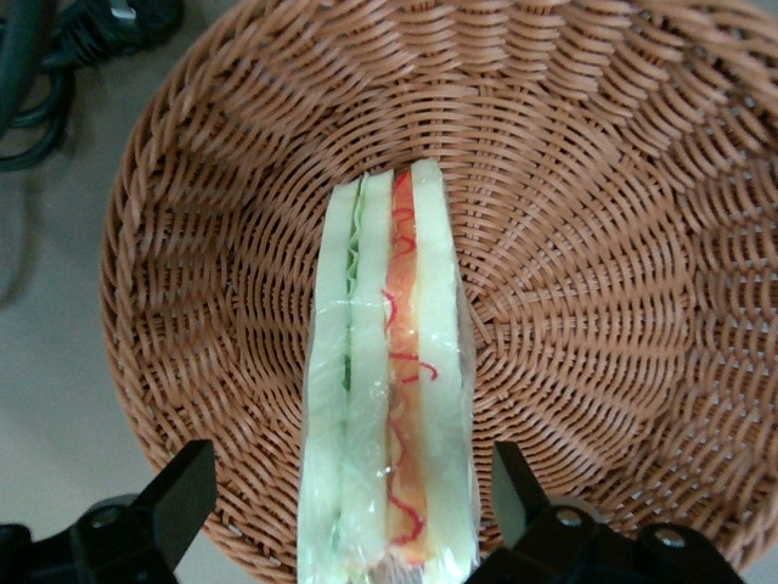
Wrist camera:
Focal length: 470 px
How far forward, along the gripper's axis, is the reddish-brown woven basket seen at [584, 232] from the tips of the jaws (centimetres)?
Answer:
5.0 cm.
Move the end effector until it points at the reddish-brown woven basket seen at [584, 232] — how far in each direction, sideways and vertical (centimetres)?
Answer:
Right 9.4 cm, then up 7.3 cm.
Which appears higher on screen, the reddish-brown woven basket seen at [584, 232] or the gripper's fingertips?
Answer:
The reddish-brown woven basket seen at [584, 232].
